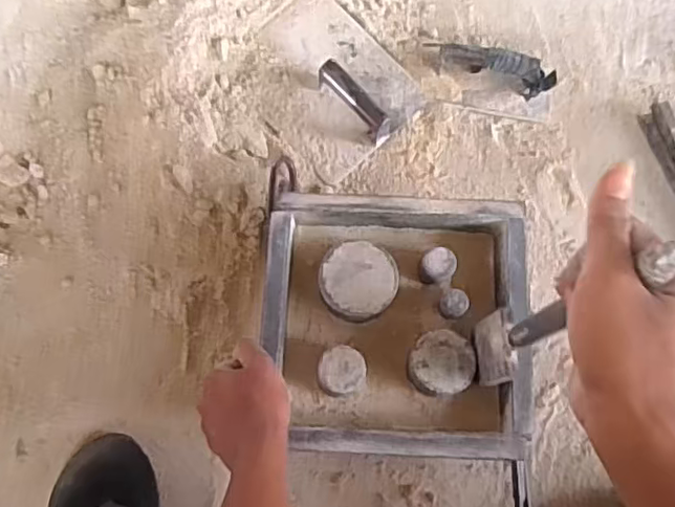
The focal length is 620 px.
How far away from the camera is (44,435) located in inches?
25.23

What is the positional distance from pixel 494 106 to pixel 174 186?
0.394 m

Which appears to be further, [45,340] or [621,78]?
[621,78]

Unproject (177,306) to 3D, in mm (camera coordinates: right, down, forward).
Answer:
(-176, 58, 681)

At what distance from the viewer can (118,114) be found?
0.729 meters

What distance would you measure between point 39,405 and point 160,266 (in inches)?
7.54

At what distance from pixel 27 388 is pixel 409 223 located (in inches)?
17.25

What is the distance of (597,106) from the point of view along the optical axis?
765mm

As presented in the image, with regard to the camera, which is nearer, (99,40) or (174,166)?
(174,166)

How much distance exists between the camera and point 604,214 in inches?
12.19

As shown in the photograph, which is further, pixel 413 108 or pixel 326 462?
pixel 413 108

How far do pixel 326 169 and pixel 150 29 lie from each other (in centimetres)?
26.0

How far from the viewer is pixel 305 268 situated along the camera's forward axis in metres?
0.615

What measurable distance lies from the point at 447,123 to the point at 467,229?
0.190 meters

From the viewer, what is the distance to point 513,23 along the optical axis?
31.33 inches

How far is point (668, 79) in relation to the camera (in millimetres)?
770

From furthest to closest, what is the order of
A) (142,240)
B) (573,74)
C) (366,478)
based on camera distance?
1. (573,74)
2. (142,240)
3. (366,478)

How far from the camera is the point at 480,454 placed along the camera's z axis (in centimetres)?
53.1

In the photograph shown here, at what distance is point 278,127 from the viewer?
724 millimetres

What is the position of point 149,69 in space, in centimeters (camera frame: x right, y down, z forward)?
(-21.7, -21.2, 71.2)

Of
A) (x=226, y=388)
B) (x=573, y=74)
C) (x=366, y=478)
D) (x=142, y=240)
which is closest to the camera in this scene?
(x=226, y=388)

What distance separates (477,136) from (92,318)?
0.495 metres

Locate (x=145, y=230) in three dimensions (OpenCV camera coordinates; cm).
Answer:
(-22.0, -2.6, 70.6)
